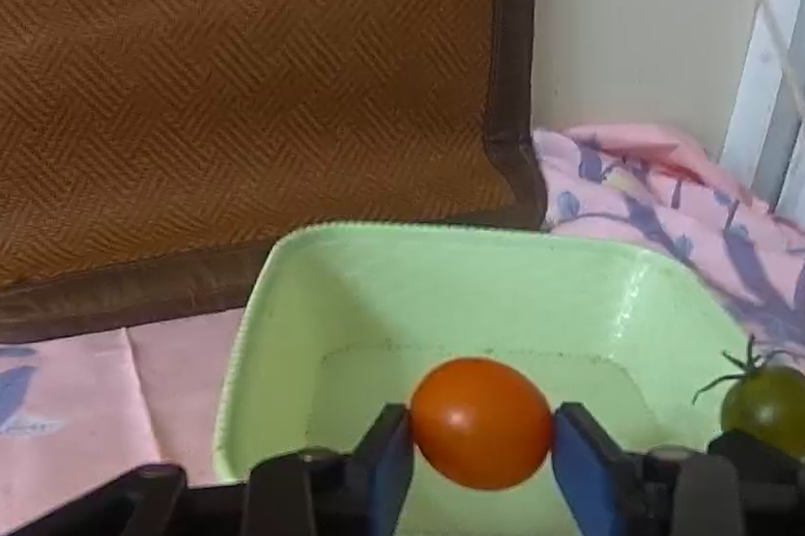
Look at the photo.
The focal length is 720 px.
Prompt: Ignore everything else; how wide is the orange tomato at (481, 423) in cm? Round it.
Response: 3 cm

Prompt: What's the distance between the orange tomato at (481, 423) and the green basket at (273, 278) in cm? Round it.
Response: 14 cm

